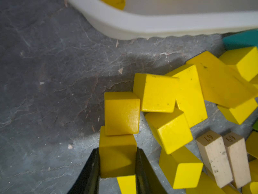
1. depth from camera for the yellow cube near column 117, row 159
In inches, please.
3 inches.
